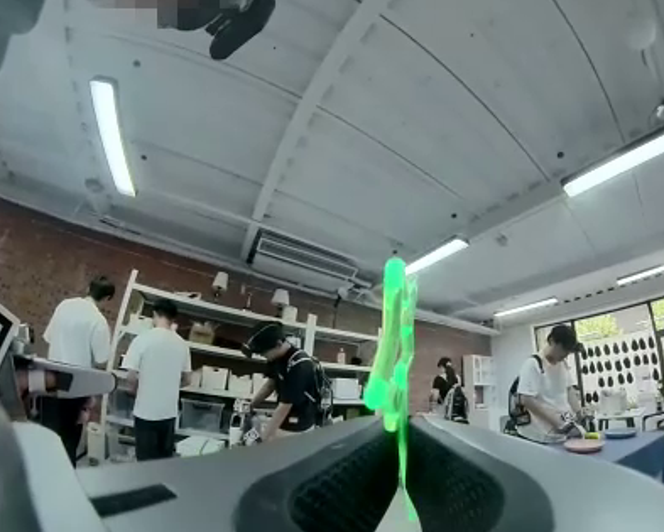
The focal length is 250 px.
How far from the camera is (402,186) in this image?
2.255 m

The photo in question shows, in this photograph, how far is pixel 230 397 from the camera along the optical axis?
261.5 centimetres

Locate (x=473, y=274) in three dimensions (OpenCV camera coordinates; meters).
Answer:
(2.155, 0.105, 3.491)

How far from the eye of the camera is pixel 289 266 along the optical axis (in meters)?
3.449

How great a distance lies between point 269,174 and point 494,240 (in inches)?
100.28

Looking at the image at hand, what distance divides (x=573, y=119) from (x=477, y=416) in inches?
199.71

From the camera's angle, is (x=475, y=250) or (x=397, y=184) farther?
(x=475, y=250)

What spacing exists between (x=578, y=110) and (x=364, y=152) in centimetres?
164.8

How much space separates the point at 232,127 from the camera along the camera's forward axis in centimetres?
198.5

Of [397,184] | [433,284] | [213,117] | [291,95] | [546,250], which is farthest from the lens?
[433,284]

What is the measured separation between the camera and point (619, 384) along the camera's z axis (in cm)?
255.6

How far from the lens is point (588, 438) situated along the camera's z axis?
0.851 meters

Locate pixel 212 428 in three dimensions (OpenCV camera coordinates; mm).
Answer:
(-1298, 1573, 2311)

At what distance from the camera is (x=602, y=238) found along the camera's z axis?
6.655 feet

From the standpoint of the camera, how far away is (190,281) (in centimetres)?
340.3

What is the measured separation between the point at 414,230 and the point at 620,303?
4.566m

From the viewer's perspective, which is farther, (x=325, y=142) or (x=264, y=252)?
(x=264, y=252)
